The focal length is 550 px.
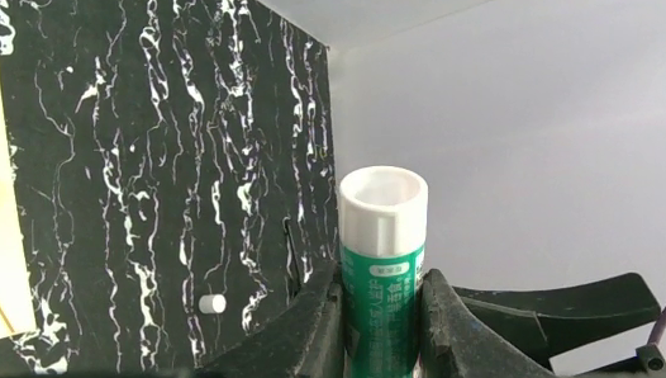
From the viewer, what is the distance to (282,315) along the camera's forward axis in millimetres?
107

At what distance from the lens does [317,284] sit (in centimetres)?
12.8

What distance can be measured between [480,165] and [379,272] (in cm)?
75.5

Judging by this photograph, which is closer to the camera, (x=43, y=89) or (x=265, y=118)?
(x=43, y=89)

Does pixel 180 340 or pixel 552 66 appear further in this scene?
pixel 552 66

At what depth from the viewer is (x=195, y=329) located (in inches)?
23.88

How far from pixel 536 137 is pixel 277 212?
1.296ft

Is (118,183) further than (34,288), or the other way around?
(118,183)

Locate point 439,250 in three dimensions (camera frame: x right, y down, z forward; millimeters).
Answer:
(171, 98, 857)

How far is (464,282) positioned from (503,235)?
95mm

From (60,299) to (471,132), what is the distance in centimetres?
61.1

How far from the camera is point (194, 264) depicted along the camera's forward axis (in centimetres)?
62.2

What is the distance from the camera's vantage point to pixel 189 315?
0.603m

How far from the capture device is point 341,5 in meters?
0.855

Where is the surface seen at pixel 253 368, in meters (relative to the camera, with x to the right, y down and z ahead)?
(-0.011, 0.026, 0.081)

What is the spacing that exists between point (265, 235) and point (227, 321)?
0.134 meters

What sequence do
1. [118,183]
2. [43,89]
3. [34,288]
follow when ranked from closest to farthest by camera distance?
[34,288], [43,89], [118,183]

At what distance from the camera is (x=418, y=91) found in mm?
914

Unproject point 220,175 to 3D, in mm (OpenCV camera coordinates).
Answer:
(-134, -15, 682)

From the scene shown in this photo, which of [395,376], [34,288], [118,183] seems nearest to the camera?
[395,376]

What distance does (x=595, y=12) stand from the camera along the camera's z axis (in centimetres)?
76.8

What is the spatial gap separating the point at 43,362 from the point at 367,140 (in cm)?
61.3

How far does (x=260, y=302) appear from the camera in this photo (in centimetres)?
70.8
